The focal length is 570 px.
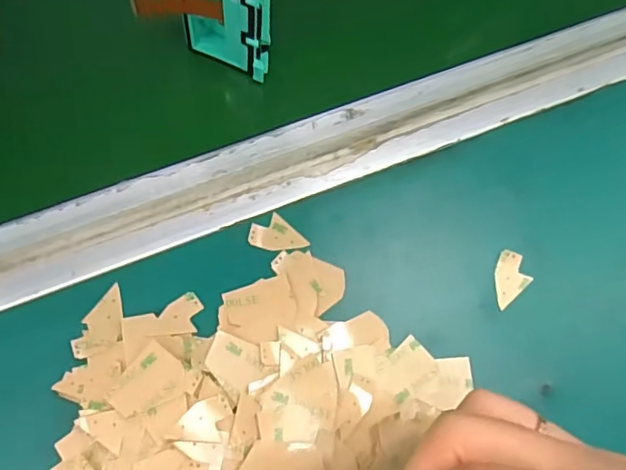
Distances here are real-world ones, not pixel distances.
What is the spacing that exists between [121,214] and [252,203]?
0.195 ft

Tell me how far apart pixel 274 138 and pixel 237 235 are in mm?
52

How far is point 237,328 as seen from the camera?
0.24 metres

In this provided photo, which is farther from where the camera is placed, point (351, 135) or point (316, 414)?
point (351, 135)

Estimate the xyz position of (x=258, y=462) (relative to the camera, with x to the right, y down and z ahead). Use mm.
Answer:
(-21, 88, 218)

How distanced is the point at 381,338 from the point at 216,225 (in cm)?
9.0

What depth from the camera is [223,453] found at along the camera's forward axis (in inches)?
8.58

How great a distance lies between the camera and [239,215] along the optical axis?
0.26 m

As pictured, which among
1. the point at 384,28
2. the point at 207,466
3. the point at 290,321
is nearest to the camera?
the point at 207,466

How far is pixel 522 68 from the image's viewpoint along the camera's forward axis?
295 mm

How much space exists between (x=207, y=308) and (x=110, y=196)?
0.228 feet

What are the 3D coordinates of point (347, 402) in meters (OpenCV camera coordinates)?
(0.014, 0.068, 0.233)

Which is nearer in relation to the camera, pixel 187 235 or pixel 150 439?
pixel 150 439

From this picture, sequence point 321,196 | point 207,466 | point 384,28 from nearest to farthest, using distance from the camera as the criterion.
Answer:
point 207,466
point 321,196
point 384,28

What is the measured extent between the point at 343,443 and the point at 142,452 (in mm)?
79

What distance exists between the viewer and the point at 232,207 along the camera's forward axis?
0.26 metres

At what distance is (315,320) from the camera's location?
245mm

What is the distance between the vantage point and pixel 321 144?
27.1 centimetres

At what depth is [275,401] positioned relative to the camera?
0.23 metres

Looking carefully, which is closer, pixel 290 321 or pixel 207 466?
pixel 207 466

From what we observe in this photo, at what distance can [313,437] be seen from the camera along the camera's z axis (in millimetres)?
224

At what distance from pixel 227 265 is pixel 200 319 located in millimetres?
27

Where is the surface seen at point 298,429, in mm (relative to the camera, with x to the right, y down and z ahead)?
(-6, 77, 224)
